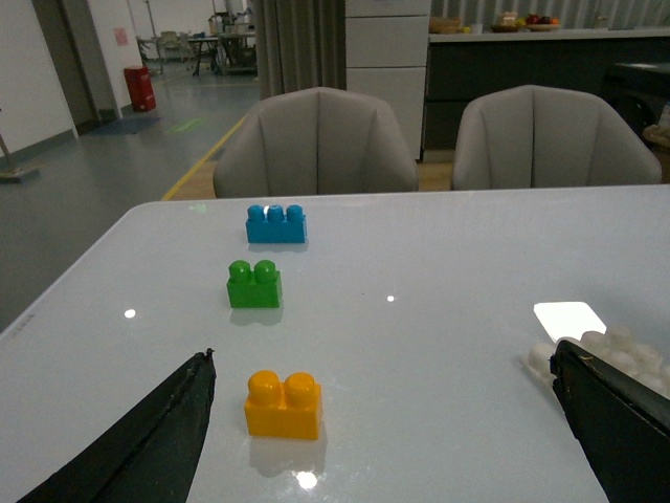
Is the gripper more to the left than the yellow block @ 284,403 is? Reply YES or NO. NO
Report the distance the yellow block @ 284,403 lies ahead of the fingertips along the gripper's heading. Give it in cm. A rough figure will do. 17 cm
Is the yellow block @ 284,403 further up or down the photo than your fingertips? down
